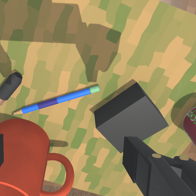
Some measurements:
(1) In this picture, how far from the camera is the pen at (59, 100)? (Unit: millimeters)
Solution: 255
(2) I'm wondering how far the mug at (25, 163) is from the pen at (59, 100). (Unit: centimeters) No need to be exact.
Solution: 8
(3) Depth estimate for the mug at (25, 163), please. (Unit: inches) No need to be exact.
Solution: 8
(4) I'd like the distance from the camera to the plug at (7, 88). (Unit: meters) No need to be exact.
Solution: 0.23
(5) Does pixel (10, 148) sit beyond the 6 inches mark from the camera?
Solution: Yes.
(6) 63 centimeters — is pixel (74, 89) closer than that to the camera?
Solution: Yes.
